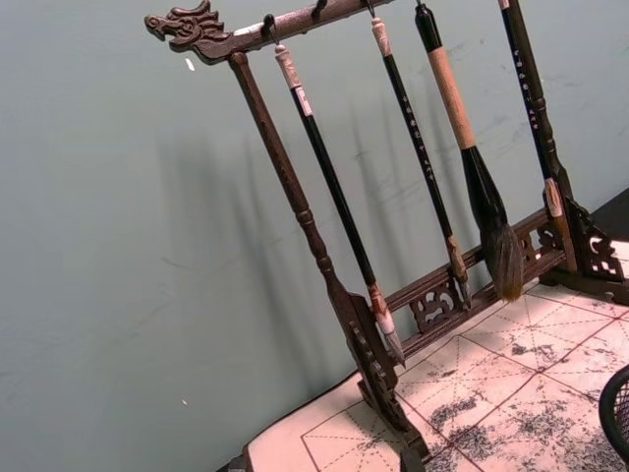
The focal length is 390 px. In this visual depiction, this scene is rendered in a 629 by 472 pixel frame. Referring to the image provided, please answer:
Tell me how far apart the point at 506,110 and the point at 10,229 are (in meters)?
0.501

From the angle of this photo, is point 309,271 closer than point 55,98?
No

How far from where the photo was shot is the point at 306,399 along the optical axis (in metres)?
0.395

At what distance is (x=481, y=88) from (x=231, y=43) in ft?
0.985

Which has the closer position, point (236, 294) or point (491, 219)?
point (491, 219)

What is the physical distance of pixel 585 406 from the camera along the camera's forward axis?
26.6 cm

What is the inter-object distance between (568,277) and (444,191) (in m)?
0.146

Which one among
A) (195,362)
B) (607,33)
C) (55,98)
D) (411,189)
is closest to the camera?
(55,98)

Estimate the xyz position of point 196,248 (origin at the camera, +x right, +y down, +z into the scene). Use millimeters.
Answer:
(-109, 17, 351)

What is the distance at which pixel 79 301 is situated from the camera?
0.323 metres

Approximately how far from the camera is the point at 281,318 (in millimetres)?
384

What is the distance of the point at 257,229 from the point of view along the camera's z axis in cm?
36.7

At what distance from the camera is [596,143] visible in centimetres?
49.3

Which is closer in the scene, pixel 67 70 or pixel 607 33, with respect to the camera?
pixel 67 70

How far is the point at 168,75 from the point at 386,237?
25.8cm

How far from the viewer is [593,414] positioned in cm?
25.9

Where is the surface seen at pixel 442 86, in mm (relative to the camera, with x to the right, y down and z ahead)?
(97, -110, 295)

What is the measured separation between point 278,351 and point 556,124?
0.423 meters

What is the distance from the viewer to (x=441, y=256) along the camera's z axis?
17.10 inches

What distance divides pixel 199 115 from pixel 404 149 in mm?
208

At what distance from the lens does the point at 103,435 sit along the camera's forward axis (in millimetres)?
339

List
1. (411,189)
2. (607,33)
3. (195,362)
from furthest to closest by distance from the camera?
1. (607,33)
2. (411,189)
3. (195,362)

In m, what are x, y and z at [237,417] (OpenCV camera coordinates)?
(-0.077, 0.183, 0.377)
